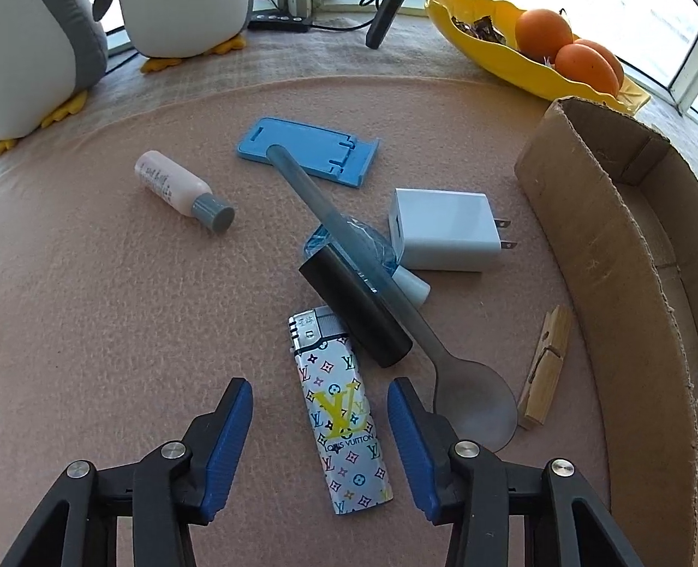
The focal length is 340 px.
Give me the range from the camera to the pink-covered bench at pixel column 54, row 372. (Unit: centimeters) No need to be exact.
11 centimeters.
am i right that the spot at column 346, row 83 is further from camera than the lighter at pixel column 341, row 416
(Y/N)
Y.
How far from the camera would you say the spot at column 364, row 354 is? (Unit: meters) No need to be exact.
0.13 meters.
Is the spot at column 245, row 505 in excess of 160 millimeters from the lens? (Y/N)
N.
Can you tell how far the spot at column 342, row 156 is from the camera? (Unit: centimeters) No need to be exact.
18 centimeters.
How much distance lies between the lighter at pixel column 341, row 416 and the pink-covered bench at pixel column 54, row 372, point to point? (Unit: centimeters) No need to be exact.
14 centimeters.
